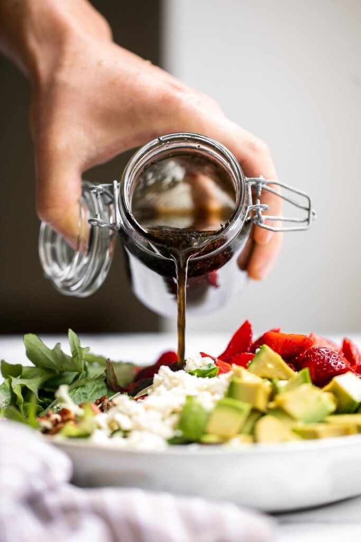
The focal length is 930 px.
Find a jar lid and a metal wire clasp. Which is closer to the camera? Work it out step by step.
Jar lid: at (86, 254), depth ≈ 51.1 cm
Metal wire clasp: at (263, 207), depth ≈ 43.6 cm
Comparison: 43.6 < 51.1
Answer: metal wire clasp
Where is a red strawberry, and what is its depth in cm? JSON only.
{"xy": [287, 343], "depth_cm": 42.6}
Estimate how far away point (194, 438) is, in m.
0.328
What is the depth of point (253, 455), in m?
0.313
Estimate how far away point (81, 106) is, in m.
0.515
